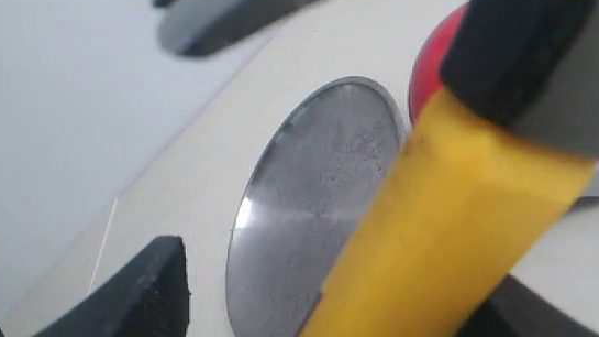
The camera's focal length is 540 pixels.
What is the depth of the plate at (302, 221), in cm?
38.0
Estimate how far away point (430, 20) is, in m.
0.370
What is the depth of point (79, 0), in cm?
54.2
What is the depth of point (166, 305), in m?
0.102
